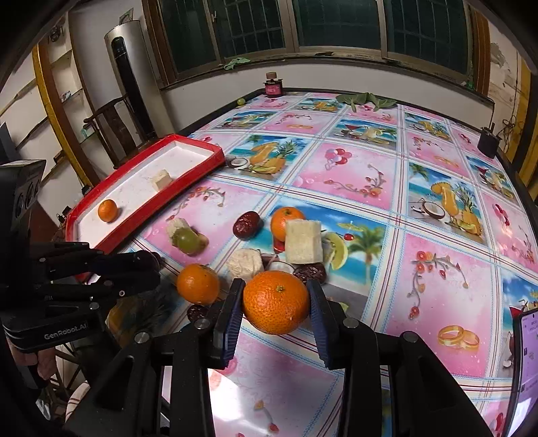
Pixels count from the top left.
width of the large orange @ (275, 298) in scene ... 3.5 cm
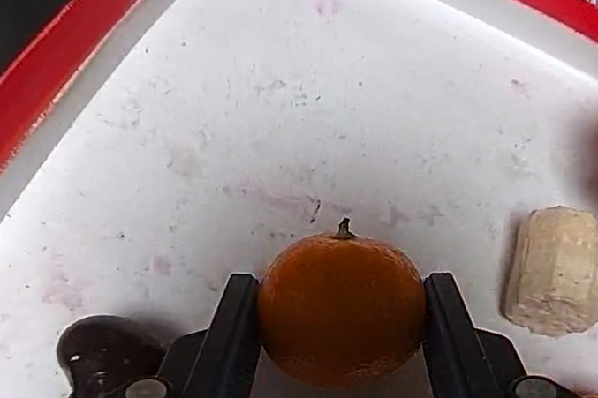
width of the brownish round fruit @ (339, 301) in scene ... 3.6 cm
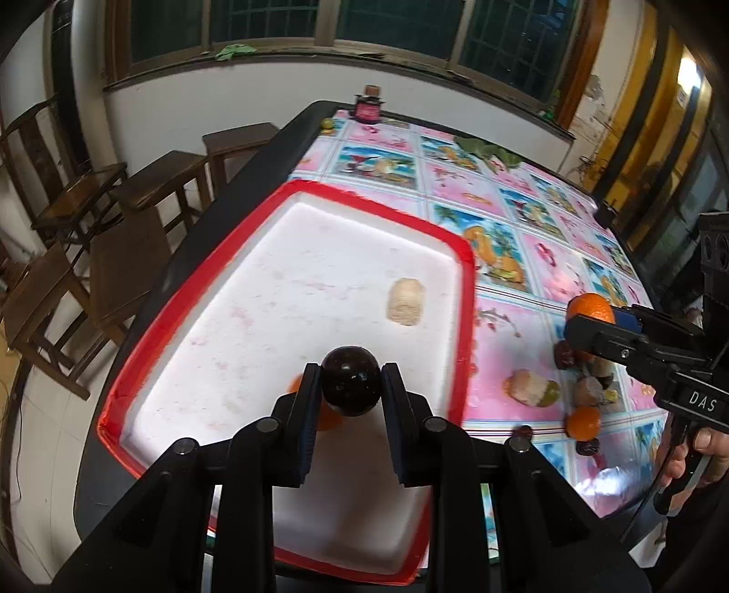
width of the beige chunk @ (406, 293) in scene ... 2.6 cm
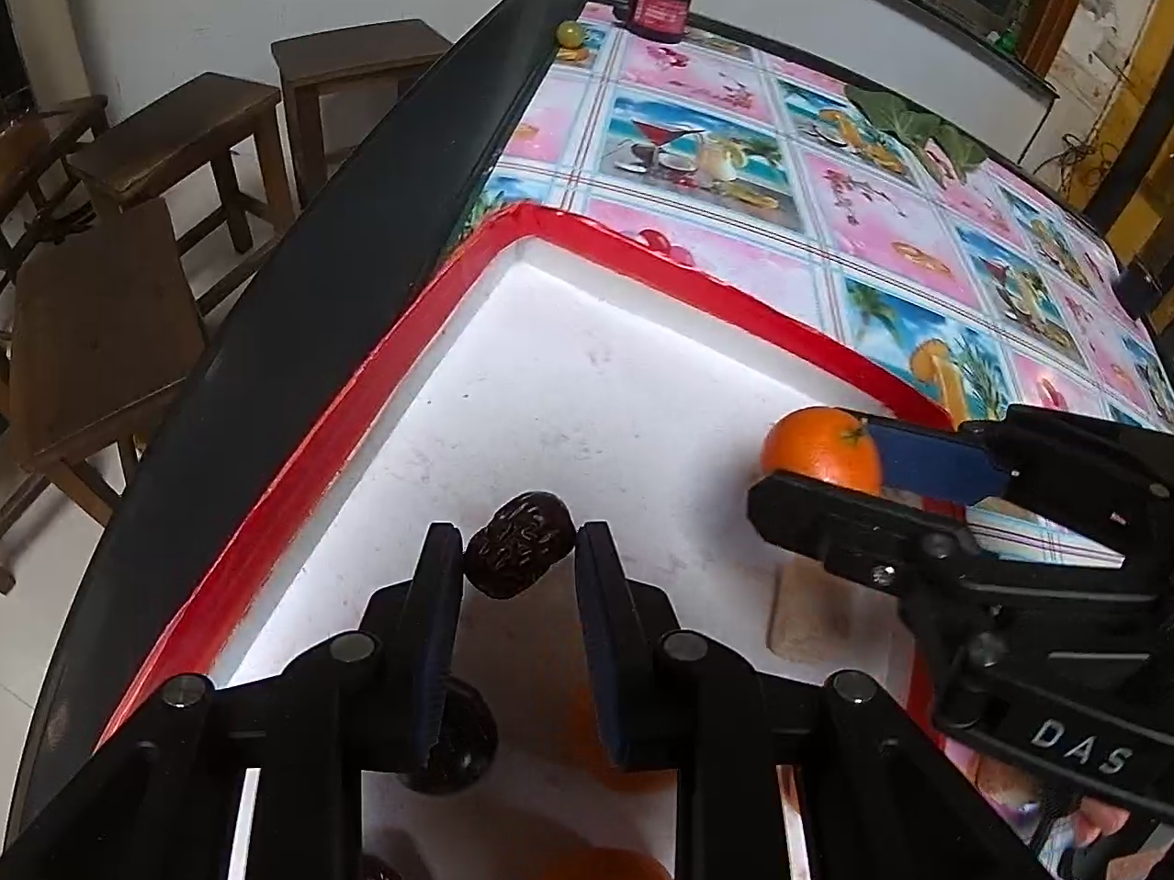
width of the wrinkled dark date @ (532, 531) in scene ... 1.7 cm
